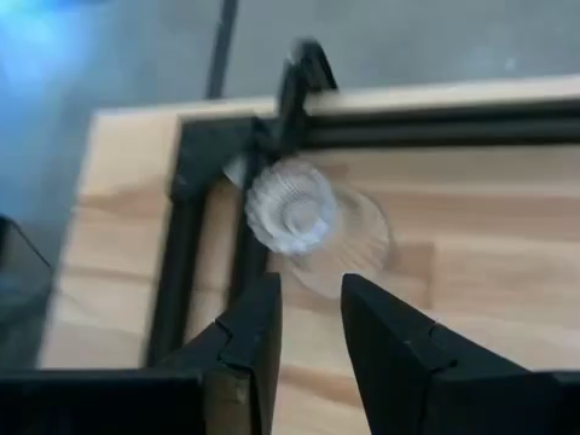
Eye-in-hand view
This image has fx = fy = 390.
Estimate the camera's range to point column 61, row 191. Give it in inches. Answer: It's 57.4 inches away.
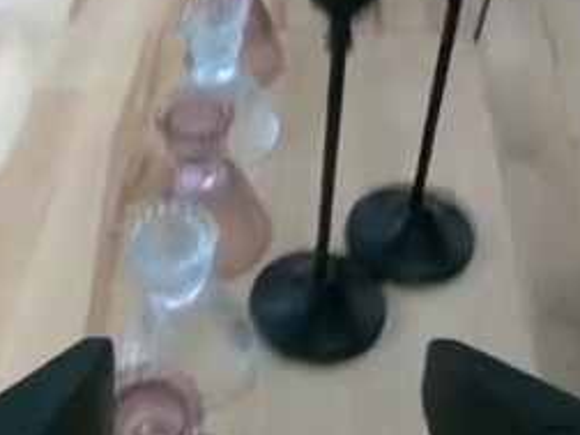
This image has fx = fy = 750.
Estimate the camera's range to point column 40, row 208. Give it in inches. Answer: It's 19.1 inches away.
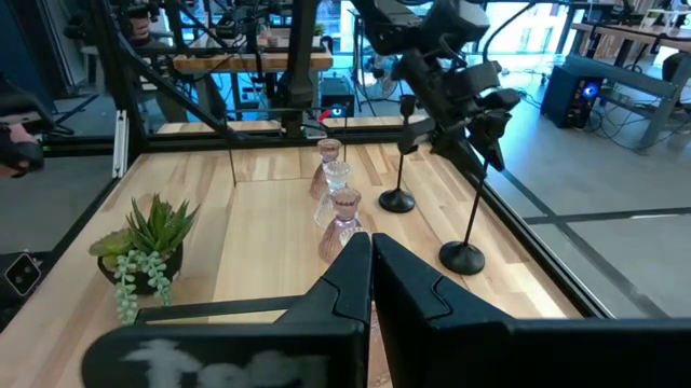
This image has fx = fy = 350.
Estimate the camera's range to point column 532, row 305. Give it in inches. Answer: It's 18.5 inches away.
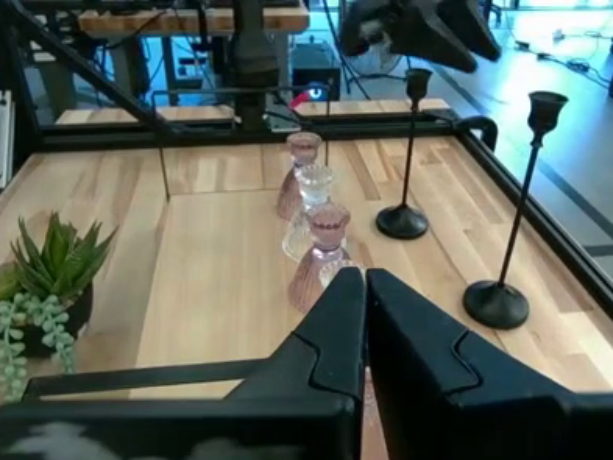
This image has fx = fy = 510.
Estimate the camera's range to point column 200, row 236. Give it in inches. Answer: It's 22.6 inches away.
